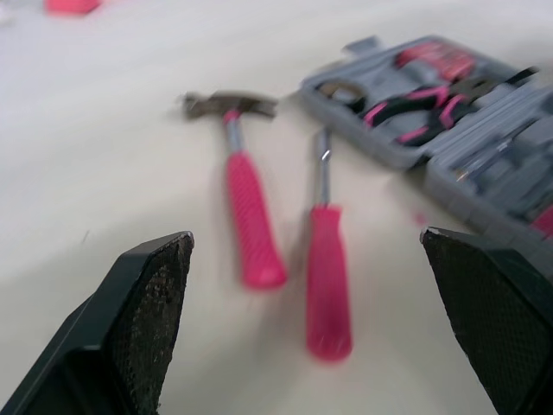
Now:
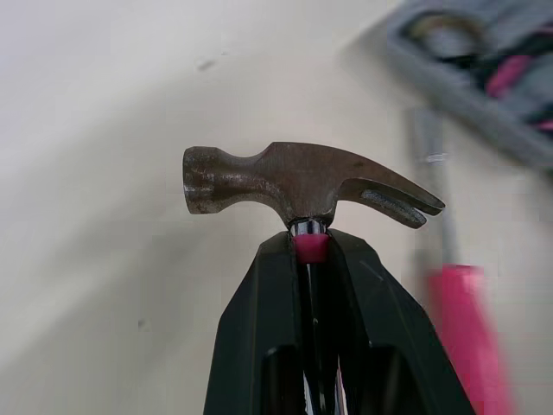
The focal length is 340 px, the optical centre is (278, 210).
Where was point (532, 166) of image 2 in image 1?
[394, 168]
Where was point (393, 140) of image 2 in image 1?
[300, 146]
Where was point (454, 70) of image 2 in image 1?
[344, 110]
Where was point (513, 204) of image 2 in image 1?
[378, 186]
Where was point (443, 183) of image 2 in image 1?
[331, 171]
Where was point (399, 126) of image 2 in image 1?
[306, 139]
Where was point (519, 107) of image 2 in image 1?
[384, 132]
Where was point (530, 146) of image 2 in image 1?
[388, 151]
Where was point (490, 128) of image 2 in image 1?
[365, 143]
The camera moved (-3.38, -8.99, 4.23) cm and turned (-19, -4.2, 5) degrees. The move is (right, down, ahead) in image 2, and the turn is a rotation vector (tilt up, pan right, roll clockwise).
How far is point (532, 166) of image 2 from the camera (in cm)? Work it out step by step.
In image 1: (394, 168)
Lens distortion: small
Without the rotation = (394, 168) rotated by (19, 4.2, -5) degrees = (428, 27)
Shift in y = 27 - 166 = -139 px
Pixels from centre = 27 - 210 = -183 px
Depth = (focal length * move down - pixels from centre * move ahead) / shift = (340 * (-8.99) - (-183) * 4.23) / (-139) = (-3056.6 - (-774.09)) / (-139) = -2282.51 / (-139) = 16.4 cm
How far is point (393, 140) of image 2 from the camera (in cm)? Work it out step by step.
In image 1: (300, 146)
Lens distortion: small
Without the rotation = (300, 146) rotated by (19, 4.2, -5) degrees = (318, 12)
Shift in y = 12 - 140 = -128 px
Pixels from centre = 12 - 210 = -198 px
Depth = (focal length * move down - pixels from centre * move ahead) / shift = (340 * (-8.99) - (-198) * 4.23) / (-128) = (-3056.6 - (-837.54)) / (-128) = -2219.06 / (-128) = 17.3 cm
